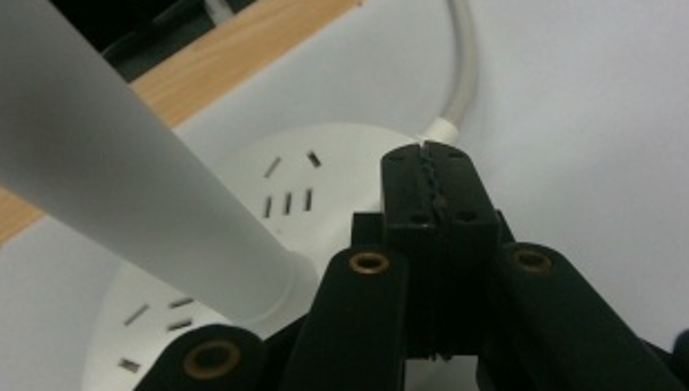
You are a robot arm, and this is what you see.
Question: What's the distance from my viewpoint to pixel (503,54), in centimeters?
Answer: 18.2 cm from the camera.

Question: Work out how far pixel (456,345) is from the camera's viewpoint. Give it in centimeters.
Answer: 8.3 cm from the camera.

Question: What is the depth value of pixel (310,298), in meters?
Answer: I'd say 0.108 m.

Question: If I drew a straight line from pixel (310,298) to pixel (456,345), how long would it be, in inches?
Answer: Looks like 1.4 in.

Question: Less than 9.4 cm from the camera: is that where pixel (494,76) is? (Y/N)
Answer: N

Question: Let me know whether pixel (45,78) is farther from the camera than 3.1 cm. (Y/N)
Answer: Y

